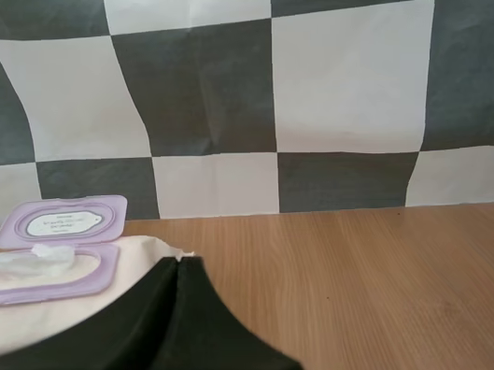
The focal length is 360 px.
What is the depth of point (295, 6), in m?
0.344
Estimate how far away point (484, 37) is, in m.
0.358
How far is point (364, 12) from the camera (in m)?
0.349
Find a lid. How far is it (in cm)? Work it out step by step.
Position in the image: (91, 220)
Edges: (0, 227), (125, 217)
Size in the image = √((125 − 0)² + (227 − 217)²) = 125 px
Physical size ≈ 11.1 cm
Distance = focal length × physical size ÷ size in the image = 360 × 11.1 ÷ 125 = 32.0 cm
